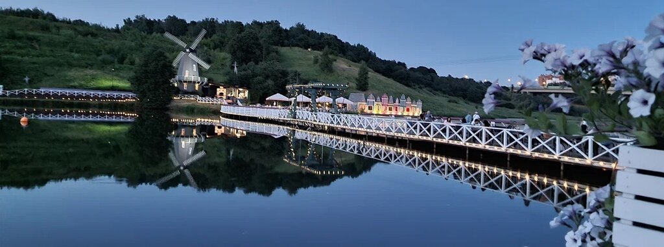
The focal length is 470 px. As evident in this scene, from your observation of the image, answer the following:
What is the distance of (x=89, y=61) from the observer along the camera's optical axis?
70.2m

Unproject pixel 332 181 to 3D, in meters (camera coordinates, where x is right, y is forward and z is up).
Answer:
(0.03, 13.64, -1.69)

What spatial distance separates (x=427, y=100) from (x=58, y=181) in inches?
2490

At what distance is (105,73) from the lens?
6588 centimetres

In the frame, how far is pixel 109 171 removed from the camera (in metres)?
14.0

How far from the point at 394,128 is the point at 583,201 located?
13.7 meters

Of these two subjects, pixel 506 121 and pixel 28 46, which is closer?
pixel 506 121

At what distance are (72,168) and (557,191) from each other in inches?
536

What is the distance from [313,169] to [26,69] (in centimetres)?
6101

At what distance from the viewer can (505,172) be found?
1453 centimetres

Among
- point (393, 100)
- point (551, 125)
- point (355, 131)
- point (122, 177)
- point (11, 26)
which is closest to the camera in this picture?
point (551, 125)

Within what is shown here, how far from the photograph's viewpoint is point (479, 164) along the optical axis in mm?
16312

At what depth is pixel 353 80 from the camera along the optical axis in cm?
7350

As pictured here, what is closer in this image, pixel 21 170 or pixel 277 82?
pixel 21 170

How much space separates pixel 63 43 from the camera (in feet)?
249

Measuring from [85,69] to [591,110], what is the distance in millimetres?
73355

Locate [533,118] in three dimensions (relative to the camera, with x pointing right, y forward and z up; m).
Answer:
(1.11, 2.59, 0.03)

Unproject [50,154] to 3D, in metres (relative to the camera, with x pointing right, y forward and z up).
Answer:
(-9.96, 16.66, -1.10)

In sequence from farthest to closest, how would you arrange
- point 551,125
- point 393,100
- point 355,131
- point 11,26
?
point 11,26 → point 393,100 → point 355,131 → point 551,125

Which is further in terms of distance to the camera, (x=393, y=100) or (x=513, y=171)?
(x=393, y=100)

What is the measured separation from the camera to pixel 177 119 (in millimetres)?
39906

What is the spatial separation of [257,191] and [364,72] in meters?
57.9

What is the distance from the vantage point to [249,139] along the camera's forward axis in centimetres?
2456
